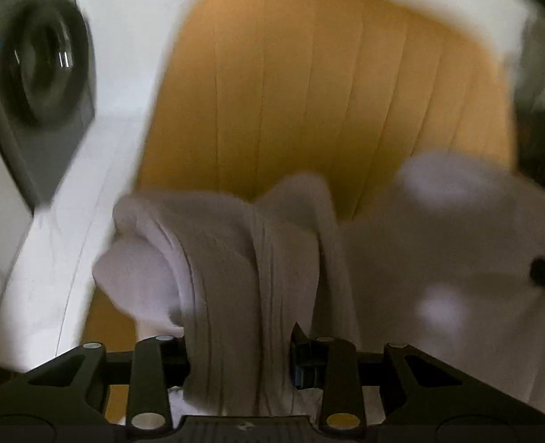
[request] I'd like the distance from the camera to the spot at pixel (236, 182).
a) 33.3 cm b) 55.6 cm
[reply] a
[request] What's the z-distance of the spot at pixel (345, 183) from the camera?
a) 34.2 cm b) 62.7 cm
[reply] a
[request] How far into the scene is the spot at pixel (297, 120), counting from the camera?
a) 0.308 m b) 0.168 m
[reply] a
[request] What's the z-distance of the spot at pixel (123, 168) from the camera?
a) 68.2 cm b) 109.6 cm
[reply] b
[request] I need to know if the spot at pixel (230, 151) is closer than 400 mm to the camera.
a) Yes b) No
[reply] a
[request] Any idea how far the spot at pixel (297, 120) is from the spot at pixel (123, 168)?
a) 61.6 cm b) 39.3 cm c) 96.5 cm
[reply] c
